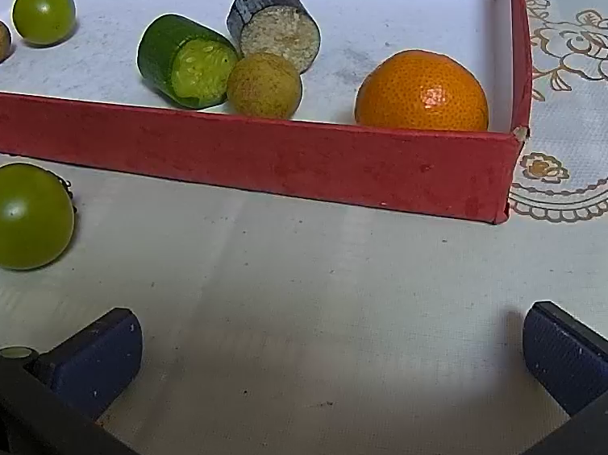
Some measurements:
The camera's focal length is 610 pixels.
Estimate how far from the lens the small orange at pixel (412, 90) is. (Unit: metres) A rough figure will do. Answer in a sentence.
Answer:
The range from the camera to the small orange at pixel (412, 90) is 0.18 meters.
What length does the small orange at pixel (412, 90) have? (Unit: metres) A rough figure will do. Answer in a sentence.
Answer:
Based on the photo, the length of the small orange at pixel (412, 90) is estimated at 0.04 meters.
